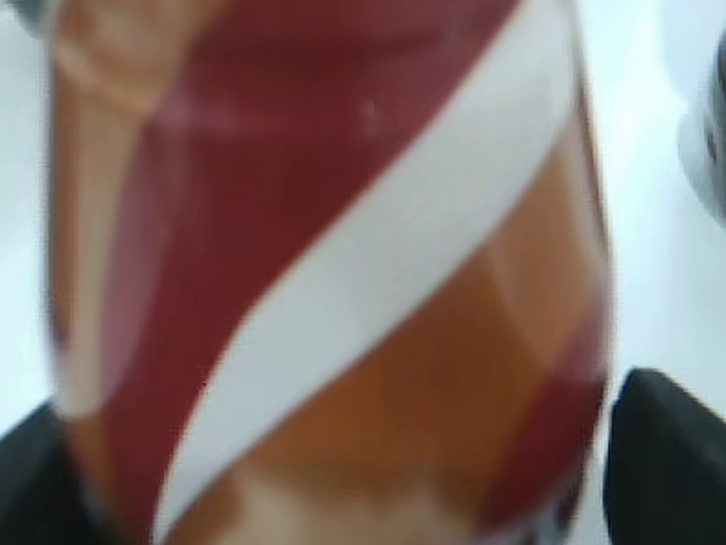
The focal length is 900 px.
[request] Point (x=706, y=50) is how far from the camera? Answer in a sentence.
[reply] The distance between the camera and point (x=706, y=50) comes out to 0.230 m.
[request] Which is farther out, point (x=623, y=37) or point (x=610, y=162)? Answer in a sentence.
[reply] Checking point (x=623, y=37) against point (x=610, y=162), the farther from the camera turns out to be point (x=623, y=37).
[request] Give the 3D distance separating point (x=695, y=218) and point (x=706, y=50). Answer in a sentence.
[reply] Between point (x=695, y=218) and point (x=706, y=50), the distance is 0.066 m.
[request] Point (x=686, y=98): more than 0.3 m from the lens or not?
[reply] no
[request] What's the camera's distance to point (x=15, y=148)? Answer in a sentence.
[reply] Relative to the camera, point (x=15, y=148) sits at a depth of 0.212 m.
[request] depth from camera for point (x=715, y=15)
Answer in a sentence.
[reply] The distance from the camera to point (x=715, y=15) is 0.243 m.
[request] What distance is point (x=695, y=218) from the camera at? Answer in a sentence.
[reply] The estimated depth of point (x=695, y=218) from the camera is 0.186 m.
